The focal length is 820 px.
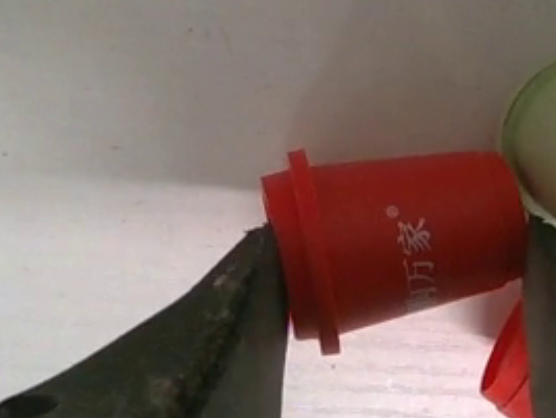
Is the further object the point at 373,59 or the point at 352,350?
the point at 352,350

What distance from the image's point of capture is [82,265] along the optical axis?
0.571ft

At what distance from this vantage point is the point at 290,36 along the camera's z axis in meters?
0.15

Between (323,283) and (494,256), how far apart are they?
29 millimetres

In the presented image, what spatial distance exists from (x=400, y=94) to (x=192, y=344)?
0.256ft

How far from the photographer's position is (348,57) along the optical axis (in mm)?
153

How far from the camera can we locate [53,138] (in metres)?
0.17

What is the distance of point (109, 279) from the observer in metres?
0.17

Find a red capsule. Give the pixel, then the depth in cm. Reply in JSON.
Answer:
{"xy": [405, 227], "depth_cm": 13.4}

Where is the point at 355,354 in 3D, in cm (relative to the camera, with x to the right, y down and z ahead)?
(1.6, 3.0, 17.3)

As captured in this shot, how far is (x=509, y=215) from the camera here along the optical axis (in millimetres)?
135

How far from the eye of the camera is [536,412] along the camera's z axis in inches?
4.99

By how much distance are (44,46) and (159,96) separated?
0.02 m

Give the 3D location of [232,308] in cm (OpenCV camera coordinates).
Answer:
(-0.5, 1.2, 10.4)

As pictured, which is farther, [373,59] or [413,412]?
[413,412]

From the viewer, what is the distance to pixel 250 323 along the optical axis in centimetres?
10.8
